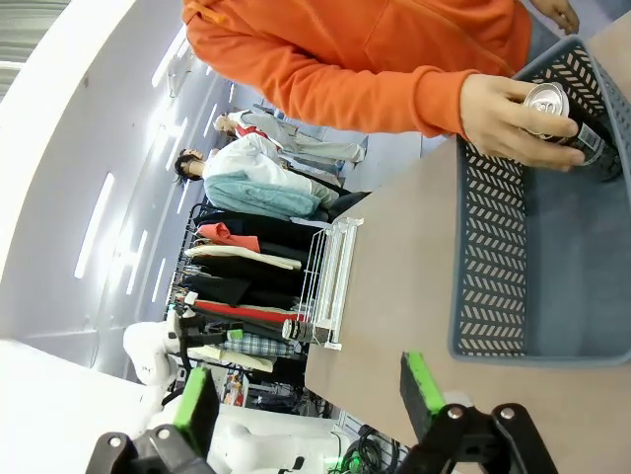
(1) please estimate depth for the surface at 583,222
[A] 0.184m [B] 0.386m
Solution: B
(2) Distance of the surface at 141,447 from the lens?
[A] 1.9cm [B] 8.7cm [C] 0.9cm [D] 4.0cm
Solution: B
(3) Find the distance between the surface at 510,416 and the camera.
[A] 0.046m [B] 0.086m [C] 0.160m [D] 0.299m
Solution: B
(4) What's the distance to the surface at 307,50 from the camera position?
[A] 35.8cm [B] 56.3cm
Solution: B
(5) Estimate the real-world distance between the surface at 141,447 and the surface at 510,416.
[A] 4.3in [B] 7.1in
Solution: A
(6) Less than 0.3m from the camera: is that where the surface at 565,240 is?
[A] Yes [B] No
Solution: B
